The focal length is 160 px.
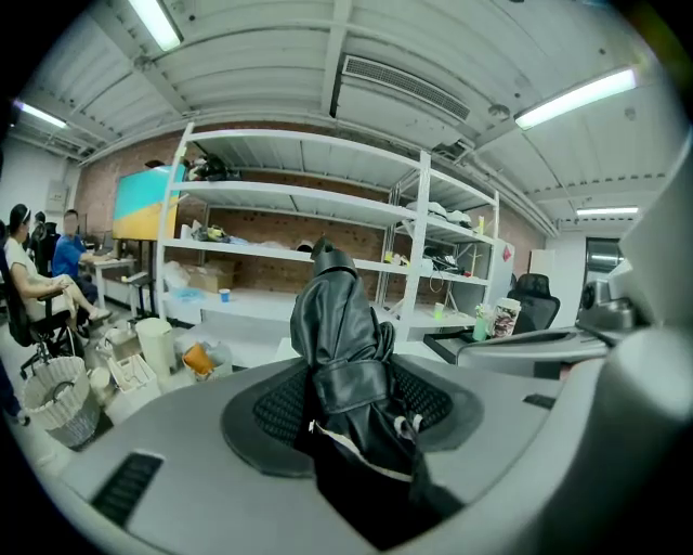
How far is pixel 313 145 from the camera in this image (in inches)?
40.14

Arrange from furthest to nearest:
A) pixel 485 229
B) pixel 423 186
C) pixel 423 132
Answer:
1. pixel 485 229
2. pixel 423 132
3. pixel 423 186

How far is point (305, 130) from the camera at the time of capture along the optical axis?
1.428 metres

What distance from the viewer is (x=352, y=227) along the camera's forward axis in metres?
1.685

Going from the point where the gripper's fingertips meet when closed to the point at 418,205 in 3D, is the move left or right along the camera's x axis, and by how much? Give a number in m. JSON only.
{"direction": "right", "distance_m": 0.505}

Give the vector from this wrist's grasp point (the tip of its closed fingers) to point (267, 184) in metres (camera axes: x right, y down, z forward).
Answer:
(-0.529, -0.632, 0.792)

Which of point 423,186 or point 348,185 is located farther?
point 348,185

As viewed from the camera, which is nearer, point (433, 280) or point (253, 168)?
point (253, 168)

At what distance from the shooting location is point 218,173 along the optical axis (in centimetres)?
81.3

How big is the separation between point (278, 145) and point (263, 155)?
24.7 cm

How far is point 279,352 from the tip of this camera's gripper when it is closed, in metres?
0.378

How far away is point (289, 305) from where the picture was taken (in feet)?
4.146

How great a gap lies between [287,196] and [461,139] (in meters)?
2.001

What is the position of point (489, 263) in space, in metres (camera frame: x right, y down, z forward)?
(1.436, -0.117, 1.374)

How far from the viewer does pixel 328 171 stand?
143.7cm

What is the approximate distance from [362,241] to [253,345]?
1445 millimetres

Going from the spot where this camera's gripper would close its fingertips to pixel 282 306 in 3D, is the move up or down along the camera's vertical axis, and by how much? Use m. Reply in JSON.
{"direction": "down", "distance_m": 0.187}

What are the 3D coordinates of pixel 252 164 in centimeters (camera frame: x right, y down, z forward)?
(-94.7, -108.8, 128.0)

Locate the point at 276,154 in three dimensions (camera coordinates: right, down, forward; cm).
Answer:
(-61.6, -102.2, 112.8)

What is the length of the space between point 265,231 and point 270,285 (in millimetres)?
552

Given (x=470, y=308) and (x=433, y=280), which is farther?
(x=433, y=280)

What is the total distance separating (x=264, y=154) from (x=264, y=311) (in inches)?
51.01

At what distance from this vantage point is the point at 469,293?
167.4 cm

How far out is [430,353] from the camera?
47.4cm

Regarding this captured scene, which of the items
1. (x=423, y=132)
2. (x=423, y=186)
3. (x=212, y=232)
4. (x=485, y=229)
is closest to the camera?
(x=212, y=232)

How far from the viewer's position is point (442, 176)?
112.7 centimetres

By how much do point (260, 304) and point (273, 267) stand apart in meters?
0.515
